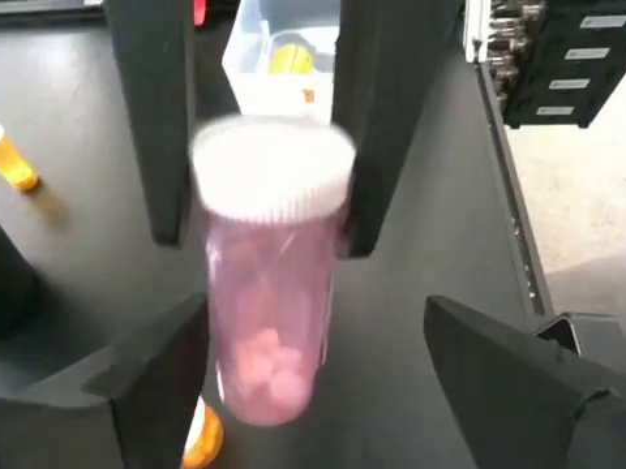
What is the direct line distance between the orange bottle seen at (287, 59) and the pink medicine bottle seen at (262, 327)? Tell me briefly.
=> They're about 352 mm apart.
The pink medicine bottle seen at (262, 327) or the orange bottle seen at (287, 59): which one is farther away from the camera? Tell me briefly.
=> The orange bottle is deeper.
Need depth of point (334, 287) from the camera. Tell me briefly.
=> Looks like 326 mm.
Estimate depth: point (539, 414). Tell me briefly.
=> Point (539, 414) sits about 69 mm away.
Which has the larger depth value, point (539, 24) or point (573, 394)? Tell me briefly.
=> Point (539, 24) is further away.
Which one is closer to the lens, point (561, 431) or point (249, 26), in this image? Tell me briefly.
=> The closer one is point (561, 431).
